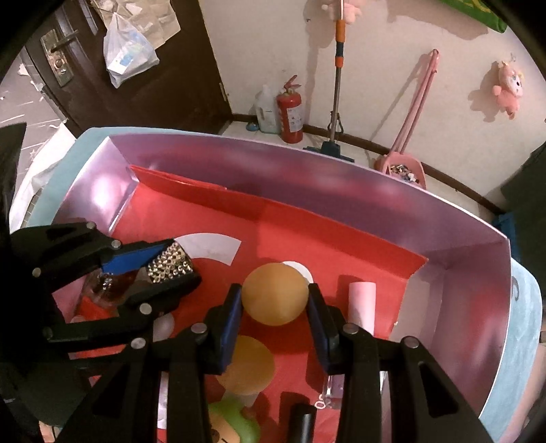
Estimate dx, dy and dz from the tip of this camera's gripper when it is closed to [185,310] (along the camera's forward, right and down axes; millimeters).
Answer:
(3, -63, 16)

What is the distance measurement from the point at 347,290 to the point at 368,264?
0.022 meters

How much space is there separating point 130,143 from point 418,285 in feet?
0.807

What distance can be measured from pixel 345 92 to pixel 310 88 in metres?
0.177

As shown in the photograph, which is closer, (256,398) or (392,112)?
(256,398)

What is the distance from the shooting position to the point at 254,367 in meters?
0.099

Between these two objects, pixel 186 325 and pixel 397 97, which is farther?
pixel 397 97

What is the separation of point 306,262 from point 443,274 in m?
0.106

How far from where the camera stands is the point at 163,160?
5.28 inches

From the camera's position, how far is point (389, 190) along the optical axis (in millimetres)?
83

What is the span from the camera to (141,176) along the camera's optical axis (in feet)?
0.529

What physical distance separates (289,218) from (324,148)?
0.981 m

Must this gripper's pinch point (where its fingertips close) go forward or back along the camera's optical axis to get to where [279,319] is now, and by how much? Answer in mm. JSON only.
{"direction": "back", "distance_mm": 27}

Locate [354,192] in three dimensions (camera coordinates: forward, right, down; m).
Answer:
(0.095, 0.039, -0.022)

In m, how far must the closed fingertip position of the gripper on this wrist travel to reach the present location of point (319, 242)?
0.044

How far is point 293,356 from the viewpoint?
4.44 inches

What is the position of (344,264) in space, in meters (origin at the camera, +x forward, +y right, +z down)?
(0.126, 0.045, 0.018)

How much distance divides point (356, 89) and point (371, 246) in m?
0.982

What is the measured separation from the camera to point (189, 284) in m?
0.123

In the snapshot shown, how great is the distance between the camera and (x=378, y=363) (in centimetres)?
5.5

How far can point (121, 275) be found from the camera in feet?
0.438

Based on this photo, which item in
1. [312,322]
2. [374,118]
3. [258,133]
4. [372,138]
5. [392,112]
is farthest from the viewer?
[258,133]

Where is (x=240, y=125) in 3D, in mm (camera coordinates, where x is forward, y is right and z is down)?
(1229, -216, -729)

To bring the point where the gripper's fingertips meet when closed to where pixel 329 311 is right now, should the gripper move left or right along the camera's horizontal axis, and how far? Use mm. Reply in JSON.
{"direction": "right", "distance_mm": 25}

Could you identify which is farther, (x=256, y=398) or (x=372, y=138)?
(x=372, y=138)

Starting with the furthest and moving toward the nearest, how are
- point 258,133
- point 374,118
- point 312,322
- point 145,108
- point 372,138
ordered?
point 258,133, point 372,138, point 374,118, point 145,108, point 312,322

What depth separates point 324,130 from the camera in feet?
3.439
